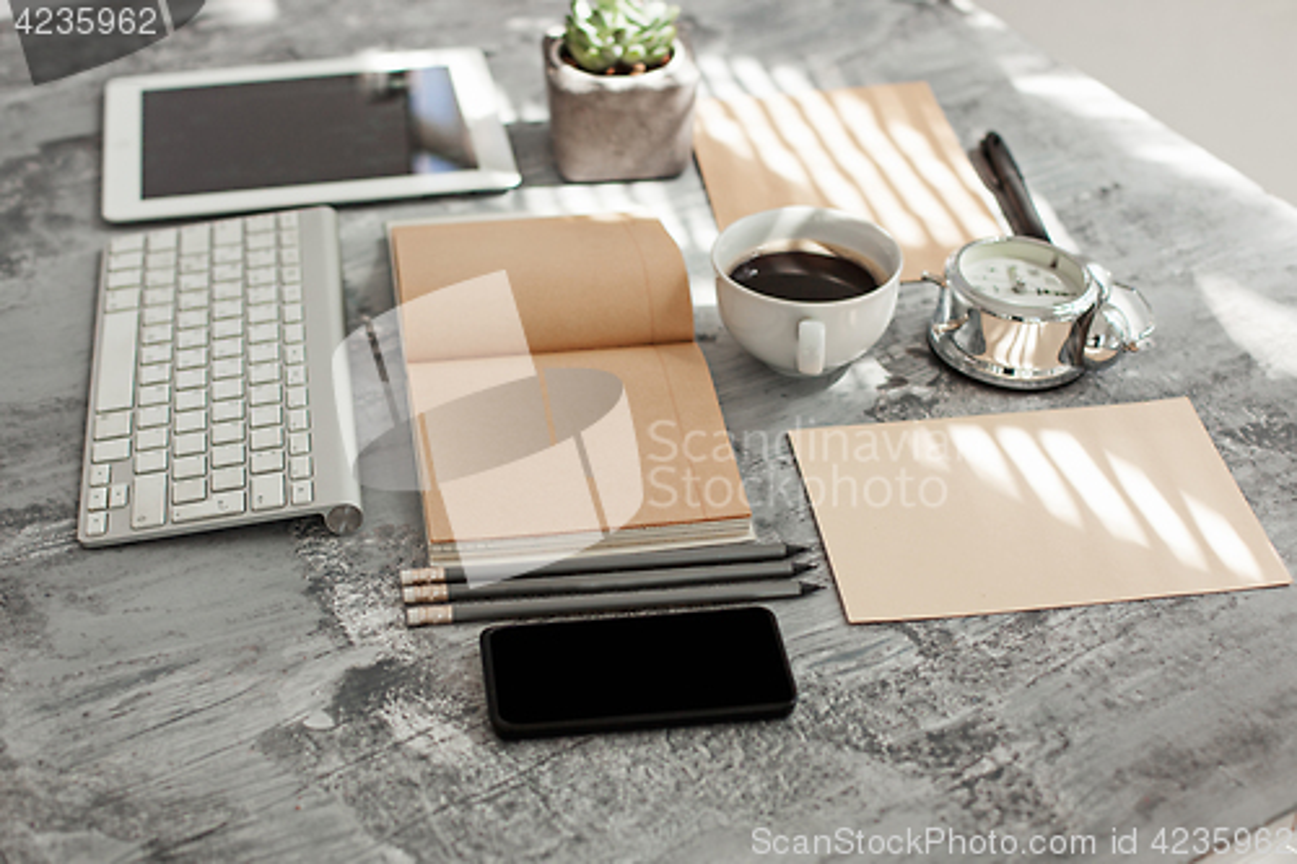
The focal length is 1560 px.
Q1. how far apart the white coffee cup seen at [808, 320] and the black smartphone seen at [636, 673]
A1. 0.202 metres

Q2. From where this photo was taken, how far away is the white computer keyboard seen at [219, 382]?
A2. 0.780 metres

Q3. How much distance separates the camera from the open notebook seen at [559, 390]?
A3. 0.774 metres

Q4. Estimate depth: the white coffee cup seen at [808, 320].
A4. 0.761 metres

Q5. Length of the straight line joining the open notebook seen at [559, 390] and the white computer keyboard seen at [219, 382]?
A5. 0.171 metres

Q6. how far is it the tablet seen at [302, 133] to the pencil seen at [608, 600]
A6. 0.431 metres

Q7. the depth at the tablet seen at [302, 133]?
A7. 0.973 metres

